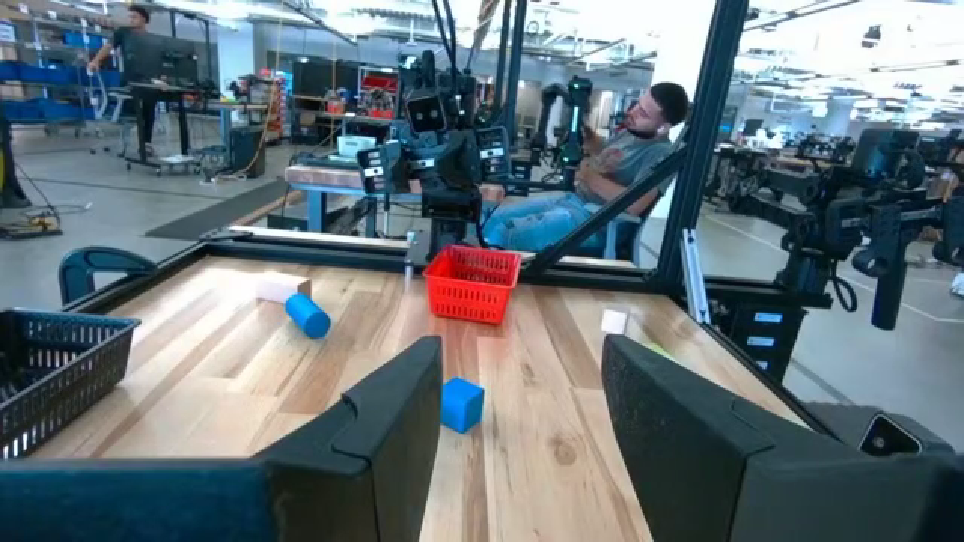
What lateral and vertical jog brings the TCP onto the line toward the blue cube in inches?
1.2 inches left; 6.8 inches down

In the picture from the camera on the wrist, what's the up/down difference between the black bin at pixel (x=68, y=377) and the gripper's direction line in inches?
5.0 inches down

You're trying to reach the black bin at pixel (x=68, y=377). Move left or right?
left

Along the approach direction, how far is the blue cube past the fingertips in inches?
~9.8 inches

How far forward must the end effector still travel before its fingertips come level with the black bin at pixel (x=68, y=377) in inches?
~7.7 inches

